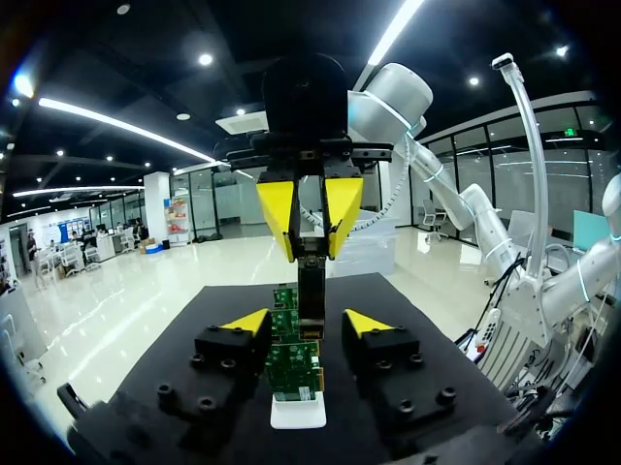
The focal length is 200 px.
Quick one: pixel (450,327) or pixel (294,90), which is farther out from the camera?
Of pixel (294,90) and pixel (450,327), the one with the larger depth is pixel (450,327).
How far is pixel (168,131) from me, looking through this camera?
From the viewpoint of this photo, pixel (168,131) is 2.87 m away.
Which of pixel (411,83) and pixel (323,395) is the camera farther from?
Measured from the camera, the farther of pixel (411,83) and pixel (323,395) is pixel (323,395).
